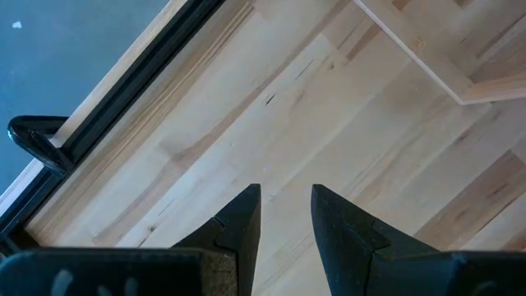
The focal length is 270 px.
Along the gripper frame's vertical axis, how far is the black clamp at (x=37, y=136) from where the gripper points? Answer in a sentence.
It's 2.6 centimetres down in the gripper's frame.

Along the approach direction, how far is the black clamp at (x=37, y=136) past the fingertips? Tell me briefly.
Still 17.1 centimetres.

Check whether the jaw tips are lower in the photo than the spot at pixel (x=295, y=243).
No.

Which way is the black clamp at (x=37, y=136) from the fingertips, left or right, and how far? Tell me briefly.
Probably 25.3 centimetres to the left.

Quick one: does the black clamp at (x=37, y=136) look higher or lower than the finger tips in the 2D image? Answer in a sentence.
In the 2D image, the black clamp at (x=37, y=136) appears higher than the finger tips.

